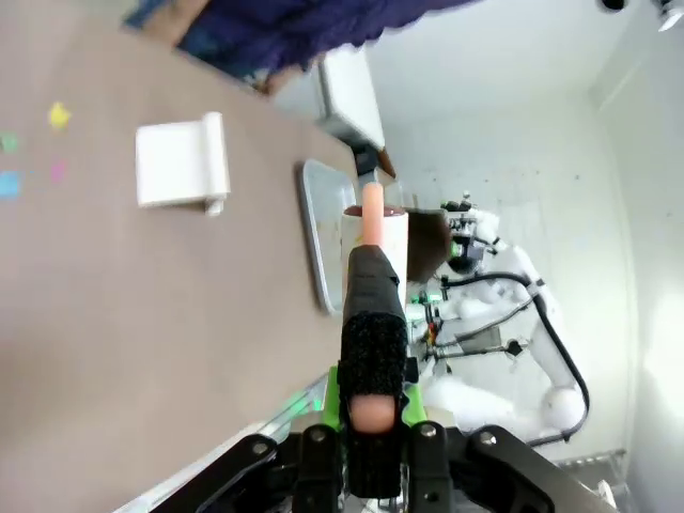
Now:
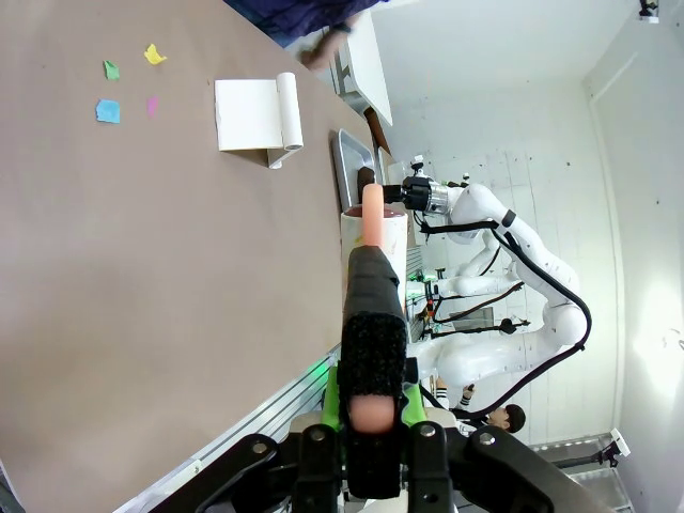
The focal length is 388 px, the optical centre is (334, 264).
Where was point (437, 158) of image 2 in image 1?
[441, 175]
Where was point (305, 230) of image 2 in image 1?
[257, 278]
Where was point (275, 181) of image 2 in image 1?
[215, 227]
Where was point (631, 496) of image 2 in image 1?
[641, 511]
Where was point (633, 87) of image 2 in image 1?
[639, 94]
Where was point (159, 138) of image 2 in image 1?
[66, 203]
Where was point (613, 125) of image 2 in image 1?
[621, 135]
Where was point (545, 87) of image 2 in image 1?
[550, 97]
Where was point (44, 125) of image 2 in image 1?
out of view
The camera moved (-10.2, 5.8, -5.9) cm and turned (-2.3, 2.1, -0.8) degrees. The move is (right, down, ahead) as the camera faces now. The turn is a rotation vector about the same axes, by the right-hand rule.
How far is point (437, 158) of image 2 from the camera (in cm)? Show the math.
Same point in image 1: (441, 175)
Lens distortion: small
Without the rotation = (441, 175) rotated by (2.3, -2.1, 0.8) degrees = (428, 161)
Shift in x = 428 - 437 = -9 px, too small to triangulate
Estimated depth ≈ 365.3 cm
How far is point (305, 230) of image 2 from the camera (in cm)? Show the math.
Same point in image 1: (257, 278)
Lens distortion: small
Without the rotation = (257, 278) rotated by (2.3, -2.1, 0.8) degrees = (242, 261)
Shift in x = 242 - 305 = -63 px
Pixels from centre = 242 - 334 = -92 px
Depth = (focal length · move right - pixels from centre · move ahead) / shift = (388 · (-10.2) - (-92) · (-5.9)) / (-63) = (-3957.6 - 542.8) / (-63) = -4500.4 / (-63) = 71.4 cm
